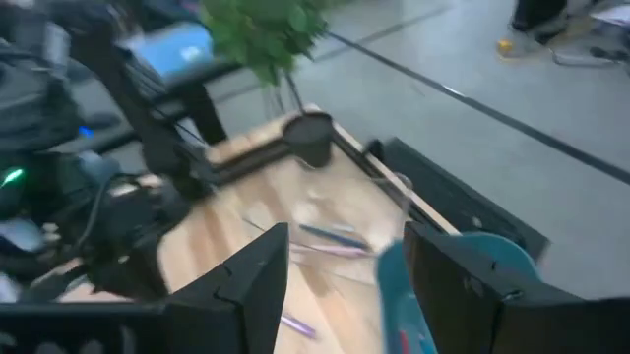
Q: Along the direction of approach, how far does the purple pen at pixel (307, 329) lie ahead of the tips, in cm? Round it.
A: ~28cm
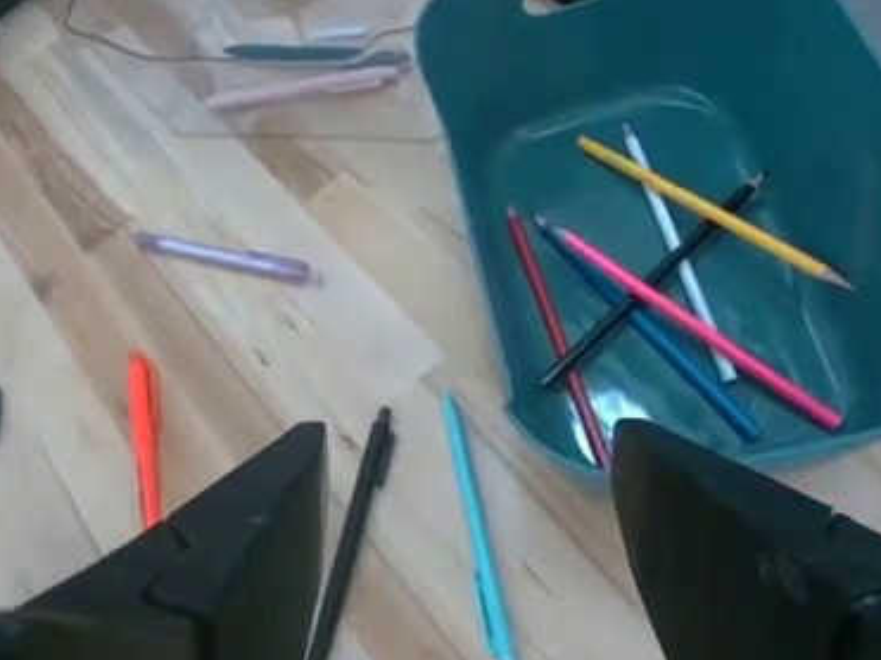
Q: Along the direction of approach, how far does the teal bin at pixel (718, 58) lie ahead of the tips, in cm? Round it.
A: ~36cm
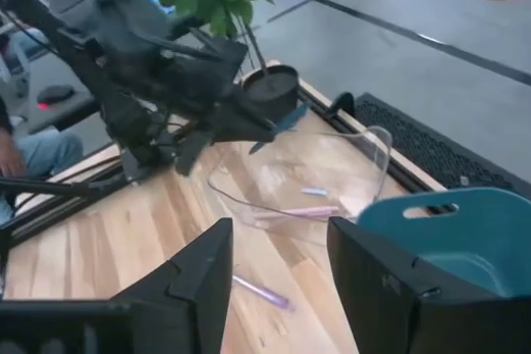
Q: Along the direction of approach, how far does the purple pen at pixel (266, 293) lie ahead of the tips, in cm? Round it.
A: ~29cm
